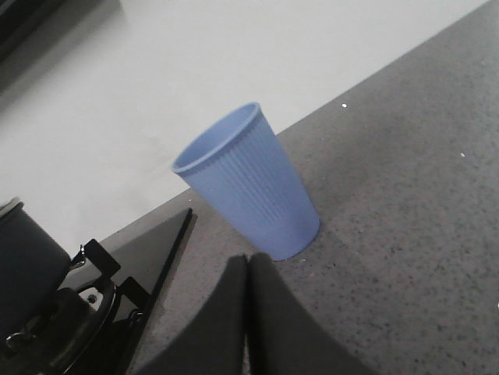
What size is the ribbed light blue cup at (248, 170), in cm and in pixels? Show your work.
True size ≈ 12.5 cm
Endpoints: (208, 129), (314, 236)
Size in the image = √((314 - 208)² + (236 - 129)²) = 151 px
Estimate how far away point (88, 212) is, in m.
0.673
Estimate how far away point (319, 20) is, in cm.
51.2
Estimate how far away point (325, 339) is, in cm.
6.7
